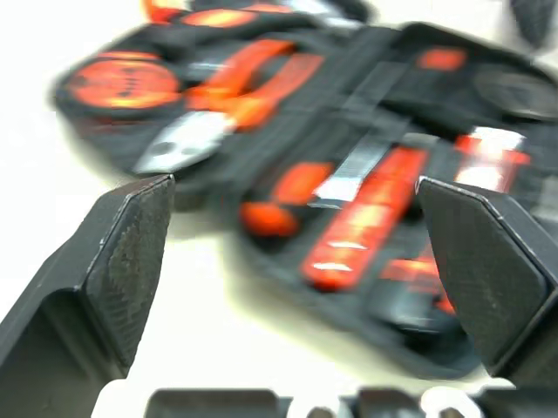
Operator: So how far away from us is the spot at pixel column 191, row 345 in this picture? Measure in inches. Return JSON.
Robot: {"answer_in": 6.1}
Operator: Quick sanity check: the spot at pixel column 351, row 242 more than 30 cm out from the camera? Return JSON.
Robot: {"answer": false}
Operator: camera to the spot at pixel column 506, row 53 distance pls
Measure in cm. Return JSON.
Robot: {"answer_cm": 25.5}
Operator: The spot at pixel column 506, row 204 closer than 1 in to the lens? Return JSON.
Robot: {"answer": false}
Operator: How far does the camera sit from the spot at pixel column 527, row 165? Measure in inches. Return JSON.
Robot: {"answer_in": 8.1}
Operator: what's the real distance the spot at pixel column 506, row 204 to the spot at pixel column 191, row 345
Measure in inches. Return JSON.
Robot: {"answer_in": 5.4}
